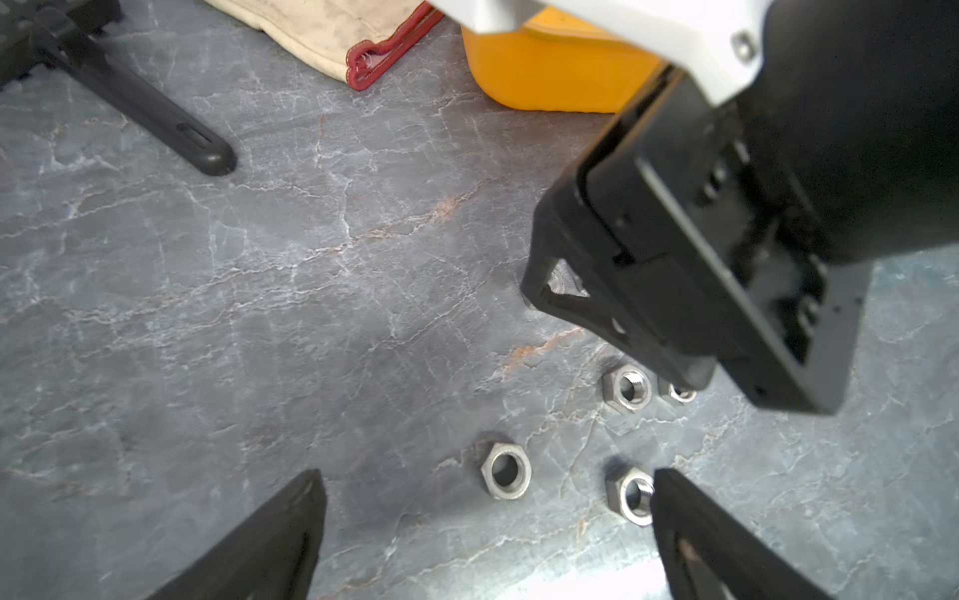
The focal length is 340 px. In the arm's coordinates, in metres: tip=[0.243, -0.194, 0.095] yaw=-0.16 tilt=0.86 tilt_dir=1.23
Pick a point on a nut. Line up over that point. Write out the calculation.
Nut: pixel (505, 469)
Going straight down, the gripper lands at: (450, 462)
Offset right in the image ≈ 0.029 m
Offset up in the image ≈ -0.003 m
Image right, in the arm's axes = (cos(yaw), sin(yaw)) = (cos(-0.16), sin(-0.16)) = (0.987, -0.159)
Image up, in the arm's axes = (-sin(yaw), cos(yaw)) = (0.159, 0.987)
Move = offset right · image right + offset up · image up = 0.029 · (0.987, -0.159) + (-0.003) · (0.159, 0.987) = (0.028, -0.008) m
Goal = tip + move = (0.243, -0.194) + (0.028, -0.008) = (0.271, -0.202) m
Distance to move = √(0.028² + (-0.008)²) = 0.029 m
Lined up before moving (within 0.02 m)? 0.029 ≥ 0.02, so no
